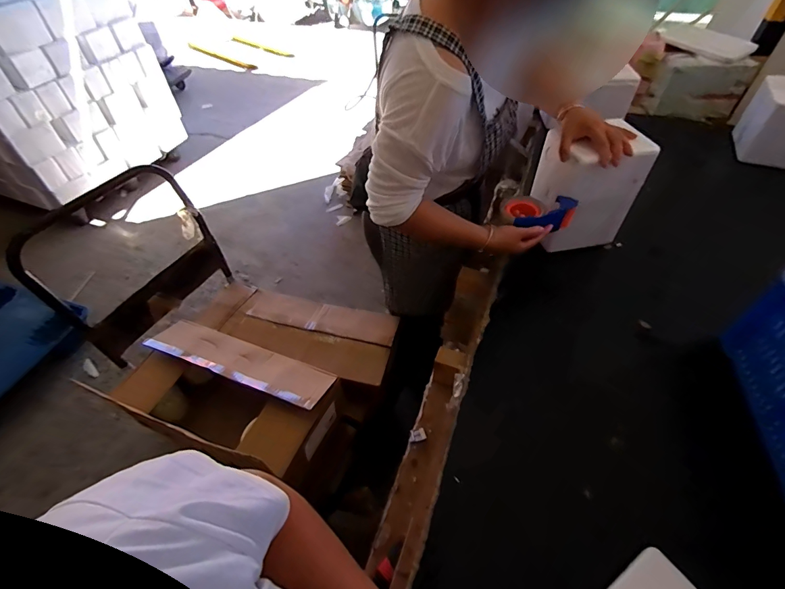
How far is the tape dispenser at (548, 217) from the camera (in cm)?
81.7
